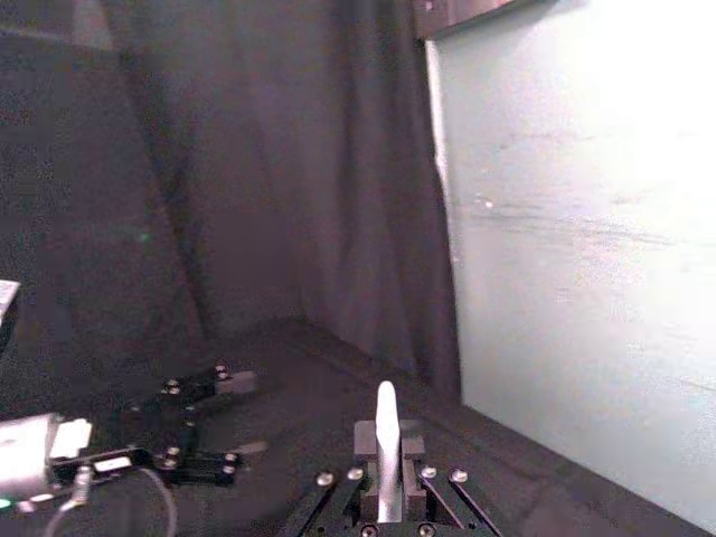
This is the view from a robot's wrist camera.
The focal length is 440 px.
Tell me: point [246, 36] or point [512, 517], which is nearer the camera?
Point [512, 517].
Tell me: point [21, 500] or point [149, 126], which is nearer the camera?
Point [21, 500].
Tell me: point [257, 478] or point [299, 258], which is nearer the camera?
Point [257, 478].
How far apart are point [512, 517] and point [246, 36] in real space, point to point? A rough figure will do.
76 cm.
